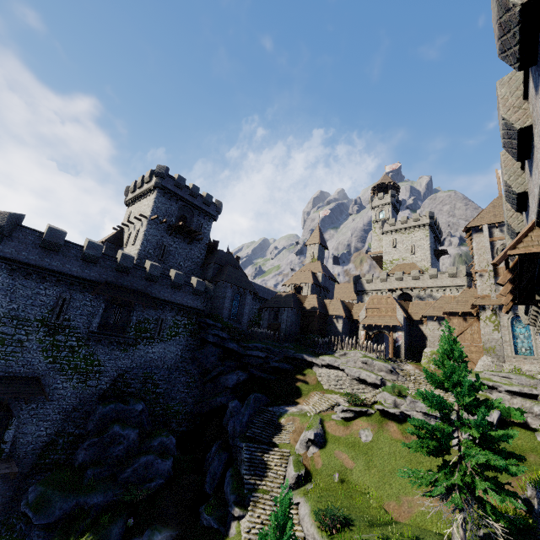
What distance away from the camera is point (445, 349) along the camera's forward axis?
45.7 feet

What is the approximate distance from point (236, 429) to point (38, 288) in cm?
2155

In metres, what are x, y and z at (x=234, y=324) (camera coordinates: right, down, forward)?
(-5.00, 7.59, 37.66)

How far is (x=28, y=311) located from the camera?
2172 cm

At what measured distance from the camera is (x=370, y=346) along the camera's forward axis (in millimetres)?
34938

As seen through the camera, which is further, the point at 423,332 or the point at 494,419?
the point at 423,332

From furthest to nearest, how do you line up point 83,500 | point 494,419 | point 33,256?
point 33,256 → point 494,419 → point 83,500

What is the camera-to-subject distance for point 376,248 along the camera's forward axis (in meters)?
68.2

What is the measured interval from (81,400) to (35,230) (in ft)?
49.4

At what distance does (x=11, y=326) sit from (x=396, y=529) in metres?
29.4

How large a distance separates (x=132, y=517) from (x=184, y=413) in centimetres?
1011

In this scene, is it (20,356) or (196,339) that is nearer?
(20,356)

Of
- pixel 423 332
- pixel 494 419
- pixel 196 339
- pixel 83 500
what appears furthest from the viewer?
pixel 423 332

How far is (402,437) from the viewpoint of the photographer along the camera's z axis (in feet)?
70.2

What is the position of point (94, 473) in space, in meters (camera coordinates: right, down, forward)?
(-13.36, 15.47, 20.50)

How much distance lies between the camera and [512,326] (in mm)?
26188

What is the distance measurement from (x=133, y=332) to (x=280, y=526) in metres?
23.8

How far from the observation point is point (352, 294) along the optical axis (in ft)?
223

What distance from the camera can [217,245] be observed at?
44.9 m

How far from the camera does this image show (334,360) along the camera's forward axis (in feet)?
111

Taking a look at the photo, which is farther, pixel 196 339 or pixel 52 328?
pixel 196 339

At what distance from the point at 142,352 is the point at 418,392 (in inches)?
1009

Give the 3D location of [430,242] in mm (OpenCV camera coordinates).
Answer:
(34677, -5916, 58250)
